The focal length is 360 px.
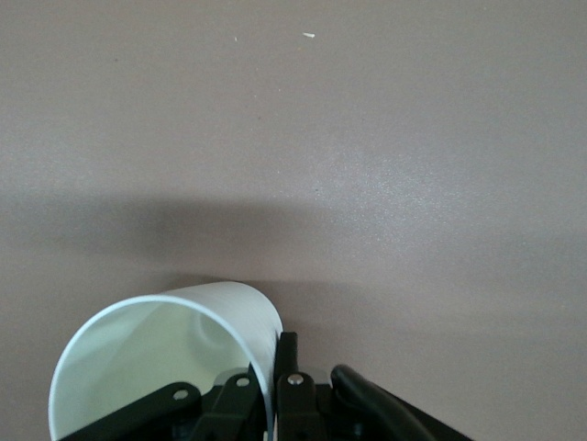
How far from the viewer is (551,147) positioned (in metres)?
0.193

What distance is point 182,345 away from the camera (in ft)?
0.606

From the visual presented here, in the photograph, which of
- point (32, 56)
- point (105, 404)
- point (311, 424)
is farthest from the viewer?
point (32, 56)

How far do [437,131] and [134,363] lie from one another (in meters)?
0.187

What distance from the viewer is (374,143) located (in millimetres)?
190

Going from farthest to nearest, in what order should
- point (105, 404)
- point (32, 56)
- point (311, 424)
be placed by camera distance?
point (32, 56), point (105, 404), point (311, 424)

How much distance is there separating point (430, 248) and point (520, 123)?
0.276 ft

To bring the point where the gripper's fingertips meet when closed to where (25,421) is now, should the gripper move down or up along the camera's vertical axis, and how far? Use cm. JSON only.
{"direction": "down", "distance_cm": 4.6}

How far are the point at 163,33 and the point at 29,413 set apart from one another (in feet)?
0.705

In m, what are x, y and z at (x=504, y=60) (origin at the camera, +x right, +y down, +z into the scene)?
(0.114, -0.088, 0.191)

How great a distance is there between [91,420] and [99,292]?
7.3 cm

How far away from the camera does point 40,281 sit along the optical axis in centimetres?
18.7

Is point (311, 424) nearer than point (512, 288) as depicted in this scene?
Yes

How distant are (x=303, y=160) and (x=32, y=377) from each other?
18.5 centimetres

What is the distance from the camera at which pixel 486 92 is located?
0.628ft

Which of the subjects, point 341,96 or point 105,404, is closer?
point 105,404

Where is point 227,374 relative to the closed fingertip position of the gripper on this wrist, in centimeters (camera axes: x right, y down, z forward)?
(-2.5, 2.1, 2.3)

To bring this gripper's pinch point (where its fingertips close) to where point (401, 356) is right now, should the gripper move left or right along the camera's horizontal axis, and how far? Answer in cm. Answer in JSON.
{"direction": "right", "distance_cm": 6.8}

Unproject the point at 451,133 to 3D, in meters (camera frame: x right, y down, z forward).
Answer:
(0.084, -0.048, 0.191)

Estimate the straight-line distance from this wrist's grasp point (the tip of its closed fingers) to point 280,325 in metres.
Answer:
0.020

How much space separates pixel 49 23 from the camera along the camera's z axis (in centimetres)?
18.5

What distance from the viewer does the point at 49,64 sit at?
186 millimetres

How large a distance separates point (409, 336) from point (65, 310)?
186 millimetres

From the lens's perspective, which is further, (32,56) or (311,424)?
(32,56)

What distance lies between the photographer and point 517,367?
0.638 ft

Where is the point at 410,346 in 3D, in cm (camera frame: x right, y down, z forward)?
(6.3, 6.8, 19.3)

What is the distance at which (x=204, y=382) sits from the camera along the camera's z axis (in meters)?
0.186
